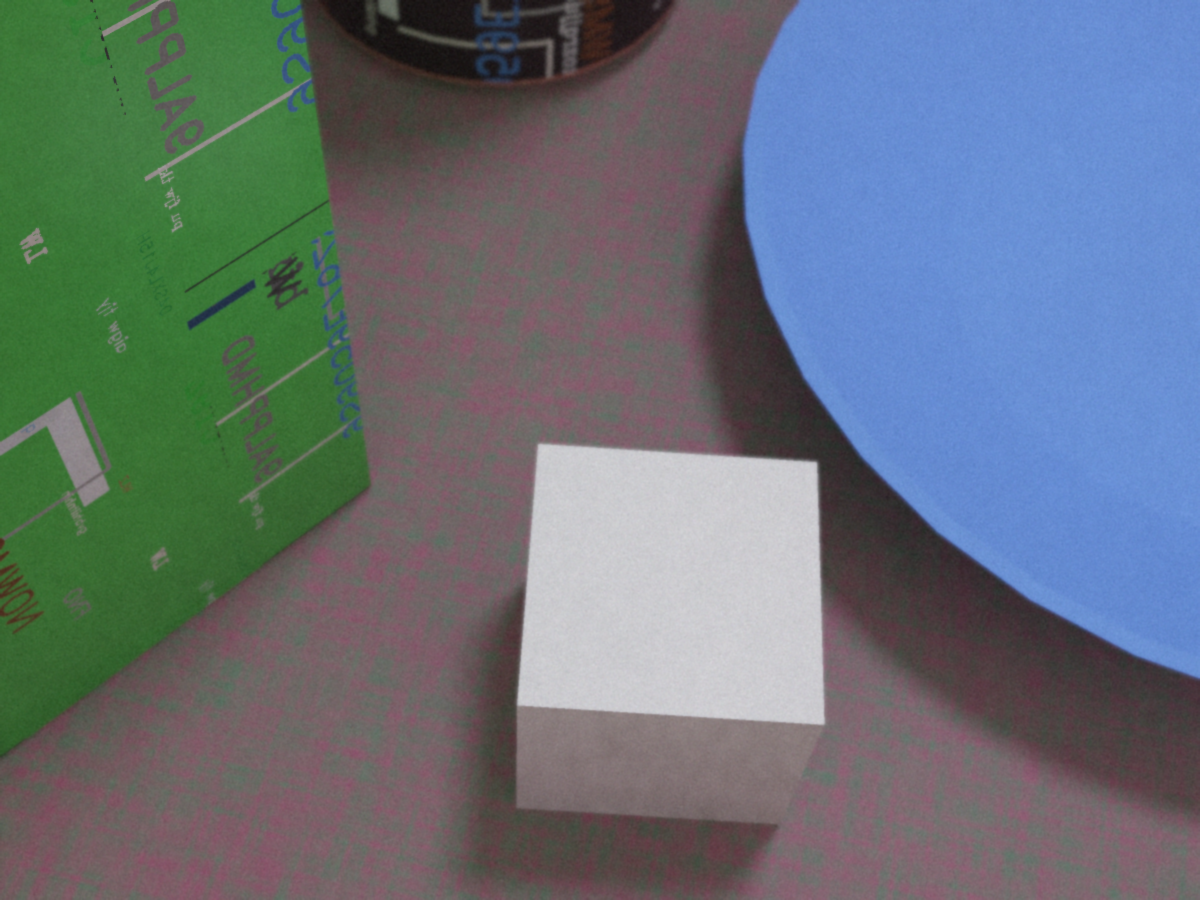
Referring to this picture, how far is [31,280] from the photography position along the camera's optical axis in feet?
0.53

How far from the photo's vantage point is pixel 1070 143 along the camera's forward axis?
28.6cm

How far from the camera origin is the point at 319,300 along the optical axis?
20.1 cm

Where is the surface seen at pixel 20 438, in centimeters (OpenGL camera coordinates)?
(-6.5, 0.1, -17.7)

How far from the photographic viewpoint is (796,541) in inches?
7.97

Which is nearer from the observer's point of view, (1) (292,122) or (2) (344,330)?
(1) (292,122)

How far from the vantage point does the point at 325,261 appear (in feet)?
0.64

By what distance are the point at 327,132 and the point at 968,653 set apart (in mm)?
144

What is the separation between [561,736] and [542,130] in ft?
0.43

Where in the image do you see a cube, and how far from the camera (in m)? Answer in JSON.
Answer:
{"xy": [670, 635], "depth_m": 0.195}

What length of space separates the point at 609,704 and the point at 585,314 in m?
0.09

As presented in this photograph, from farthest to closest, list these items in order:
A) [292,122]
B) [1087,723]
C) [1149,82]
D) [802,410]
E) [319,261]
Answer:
[1149,82] > [802,410] > [1087,723] > [319,261] > [292,122]

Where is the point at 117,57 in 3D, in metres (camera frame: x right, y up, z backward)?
(-0.045, 0.037, -0.149)

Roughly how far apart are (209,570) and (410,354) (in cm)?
5.3

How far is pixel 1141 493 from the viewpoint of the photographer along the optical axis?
9.74 inches

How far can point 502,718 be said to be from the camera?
0.23m

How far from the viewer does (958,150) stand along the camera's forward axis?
28.1 cm

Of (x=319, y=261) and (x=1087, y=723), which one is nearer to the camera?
(x=319, y=261)
